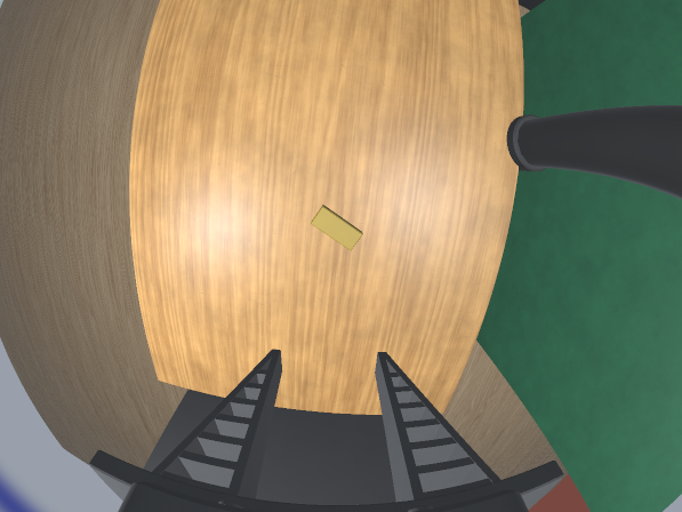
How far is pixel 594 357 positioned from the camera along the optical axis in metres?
0.35

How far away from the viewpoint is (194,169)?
348mm

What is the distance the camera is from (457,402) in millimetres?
1653

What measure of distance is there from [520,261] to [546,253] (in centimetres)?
10.7

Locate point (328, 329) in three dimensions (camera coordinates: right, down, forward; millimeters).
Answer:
(-19, 116, 425)

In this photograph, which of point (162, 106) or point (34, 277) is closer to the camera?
point (162, 106)

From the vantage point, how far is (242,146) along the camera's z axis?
1.123 feet

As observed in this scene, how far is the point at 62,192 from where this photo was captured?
3.758 feet

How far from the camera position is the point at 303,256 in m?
0.39

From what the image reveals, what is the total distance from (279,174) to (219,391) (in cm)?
42.2

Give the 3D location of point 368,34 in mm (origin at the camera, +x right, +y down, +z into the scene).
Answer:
(41, -307, 299)

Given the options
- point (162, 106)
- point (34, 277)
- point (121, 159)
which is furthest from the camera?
point (34, 277)

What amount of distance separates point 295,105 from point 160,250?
11.98 inches

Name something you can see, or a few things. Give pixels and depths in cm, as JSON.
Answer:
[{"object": "block", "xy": [336, 228], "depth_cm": 35.9}]

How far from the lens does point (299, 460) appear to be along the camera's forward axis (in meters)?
0.49

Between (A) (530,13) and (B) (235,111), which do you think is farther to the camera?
(A) (530,13)

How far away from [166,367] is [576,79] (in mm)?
1098

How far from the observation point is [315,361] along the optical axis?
443mm
